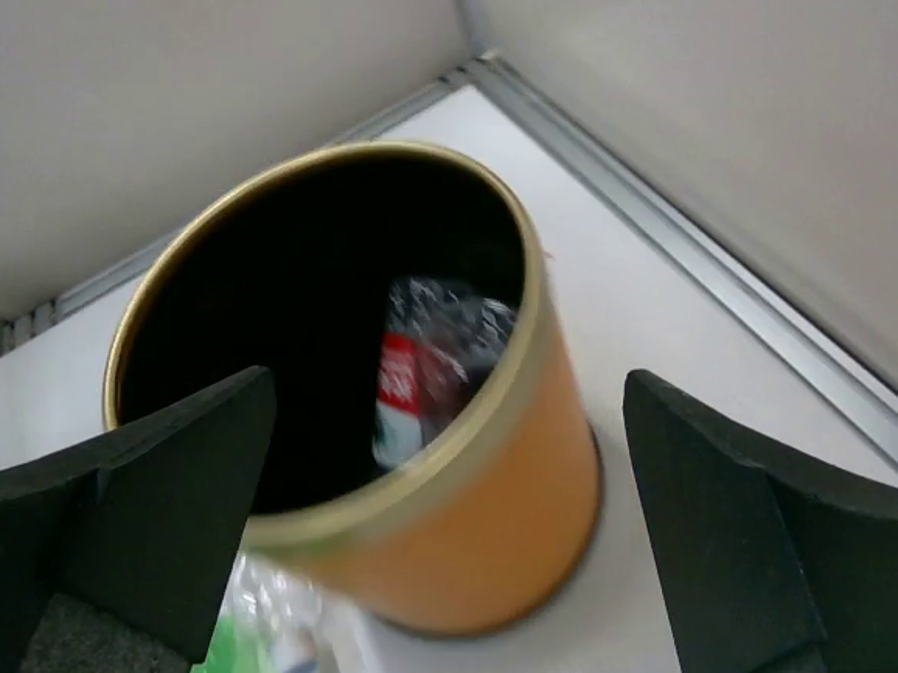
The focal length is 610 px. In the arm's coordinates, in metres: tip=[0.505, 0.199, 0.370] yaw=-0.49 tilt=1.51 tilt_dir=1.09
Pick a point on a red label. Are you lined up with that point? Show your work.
Red label: at (396, 378)
Where the gripper would land if lowered vertically: (570, 622)
Gap right in the picture ≈ -0.090 m
Gap up in the picture ≈ 0.126 m
Picture right, in the arm's axes = (cos(yaw), sin(yaw)) = (cos(-0.49), sin(-0.49)) = (0.882, -0.471)
Picture up, in the arm's axes = (-sin(yaw), cos(yaw)) = (0.471, 0.882)
Move = gap right × picture right + gap up × picture up = -0.090 × (0.882, -0.471) + 0.126 × (0.471, 0.882) = (-0.020, 0.154) m
Target = tip + move = (0.505, 0.199) + (-0.020, 0.154) = (0.485, 0.353) m
Length of the move = √((-0.020)² + 0.154²) = 0.155 m
Lined up (within 0.02 m)? 0.155 ≥ 0.02, so no
